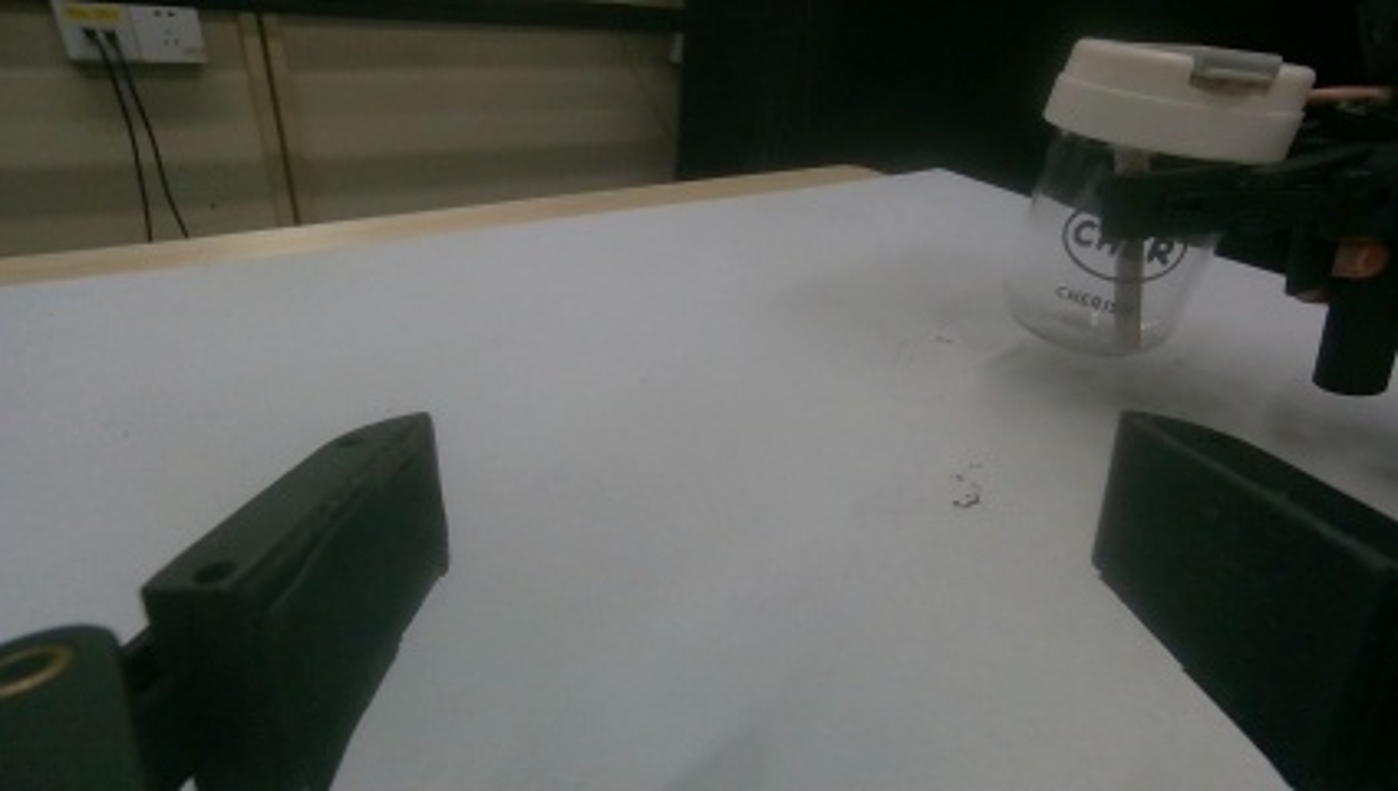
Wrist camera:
Operator: What's the lid located at (x=1201, y=103)'s width? Round it.
Robot: The physical width of the lid located at (x=1201, y=103) comes out to 3 cm.
Operator: Depth estimate for the lid located at (x=1201, y=103), please. Round it.
Robot: The z-distance from the camera to the lid located at (x=1201, y=103) is 24 cm.
